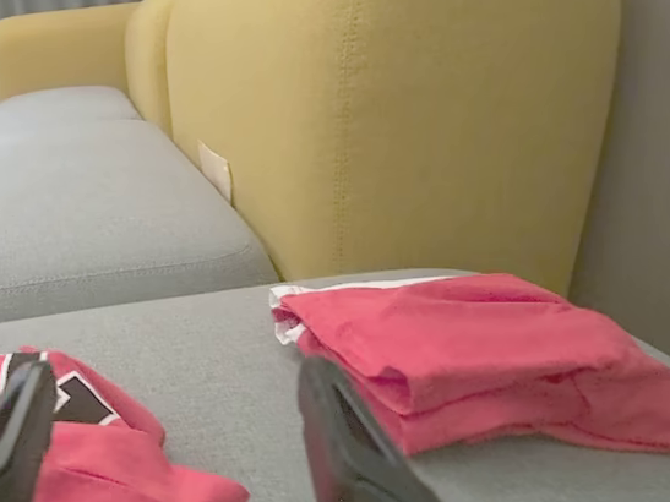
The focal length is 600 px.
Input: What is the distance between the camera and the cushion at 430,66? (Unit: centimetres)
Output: 60.8 centimetres
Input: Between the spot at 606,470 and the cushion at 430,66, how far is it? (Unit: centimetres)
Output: 40.9 centimetres
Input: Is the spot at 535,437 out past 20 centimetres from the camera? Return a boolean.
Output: true
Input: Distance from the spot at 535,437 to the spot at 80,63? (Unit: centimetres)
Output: 278.3 centimetres
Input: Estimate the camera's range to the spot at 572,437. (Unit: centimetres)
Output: 30.8 centimetres
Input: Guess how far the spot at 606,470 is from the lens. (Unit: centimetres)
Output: 29.8 centimetres
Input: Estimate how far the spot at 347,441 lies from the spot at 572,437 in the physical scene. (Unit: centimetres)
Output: 25.3 centimetres
